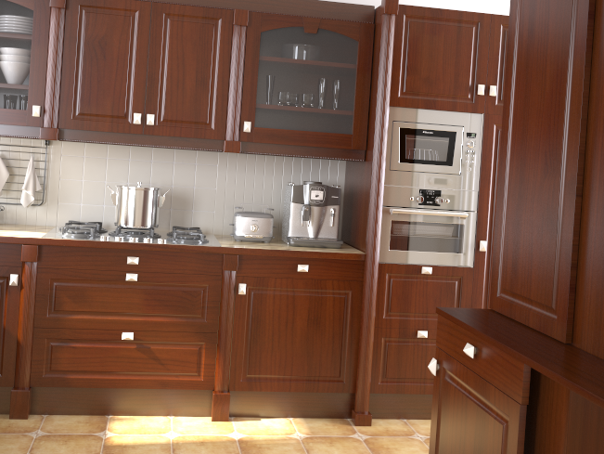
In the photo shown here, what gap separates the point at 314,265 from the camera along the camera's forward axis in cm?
395

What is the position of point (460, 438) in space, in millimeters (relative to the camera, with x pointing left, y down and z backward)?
(-454, 603, -2396)

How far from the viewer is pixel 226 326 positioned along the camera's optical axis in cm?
387

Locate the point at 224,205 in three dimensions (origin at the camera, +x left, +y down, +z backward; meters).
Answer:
(0.42, -0.12, -4.43)

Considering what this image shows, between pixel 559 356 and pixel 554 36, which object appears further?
pixel 554 36

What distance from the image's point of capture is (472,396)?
7.67 ft

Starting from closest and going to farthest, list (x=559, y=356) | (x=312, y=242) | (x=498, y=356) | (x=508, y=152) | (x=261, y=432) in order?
1. (x=559, y=356)
2. (x=498, y=356)
3. (x=508, y=152)
4. (x=261, y=432)
5. (x=312, y=242)

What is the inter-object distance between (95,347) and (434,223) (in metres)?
1.71

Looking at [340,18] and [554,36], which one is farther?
[340,18]

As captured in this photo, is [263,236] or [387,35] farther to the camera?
[263,236]

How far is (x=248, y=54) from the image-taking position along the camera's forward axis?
3.92 meters

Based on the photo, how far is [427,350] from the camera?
4082mm

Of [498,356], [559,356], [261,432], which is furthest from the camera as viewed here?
[261,432]

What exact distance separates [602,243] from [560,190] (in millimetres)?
231

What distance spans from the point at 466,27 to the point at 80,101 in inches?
74.6

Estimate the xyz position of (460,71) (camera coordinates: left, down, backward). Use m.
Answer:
(-0.78, -0.77, -3.99)

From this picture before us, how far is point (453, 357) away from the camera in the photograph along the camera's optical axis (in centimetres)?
248

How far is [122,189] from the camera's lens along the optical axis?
3.98 meters

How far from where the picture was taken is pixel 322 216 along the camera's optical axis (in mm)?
4150

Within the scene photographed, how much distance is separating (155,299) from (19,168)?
1.08 m

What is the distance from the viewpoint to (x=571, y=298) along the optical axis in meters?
2.15

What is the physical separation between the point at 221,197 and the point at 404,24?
1339mm

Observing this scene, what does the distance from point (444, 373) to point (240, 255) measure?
1.54m
